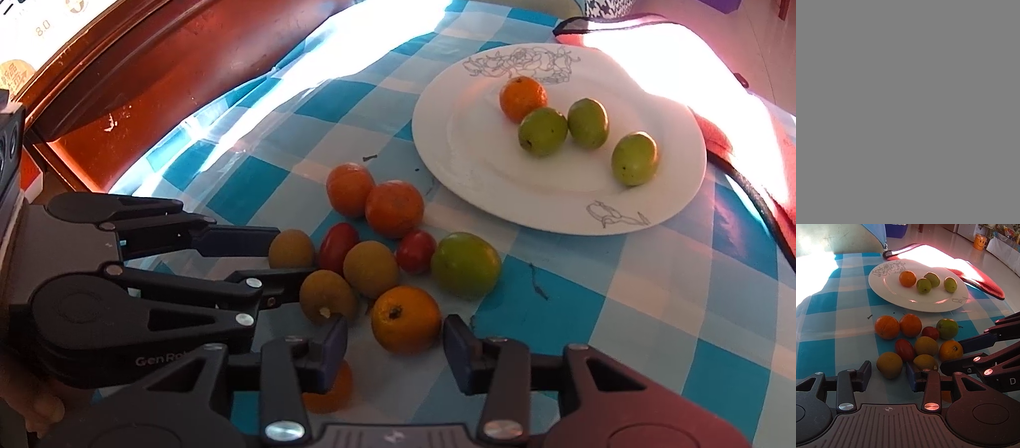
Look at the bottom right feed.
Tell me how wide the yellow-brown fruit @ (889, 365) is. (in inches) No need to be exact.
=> 1 inch
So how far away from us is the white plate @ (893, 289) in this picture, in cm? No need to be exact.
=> 26 centimeters
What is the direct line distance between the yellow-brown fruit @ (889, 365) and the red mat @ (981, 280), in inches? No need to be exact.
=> 12 inches
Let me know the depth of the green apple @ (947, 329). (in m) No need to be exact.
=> 0.19 meters
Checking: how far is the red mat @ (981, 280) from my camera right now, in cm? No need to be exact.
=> 29 centimeters
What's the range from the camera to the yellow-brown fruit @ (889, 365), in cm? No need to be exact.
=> 15 centimeters
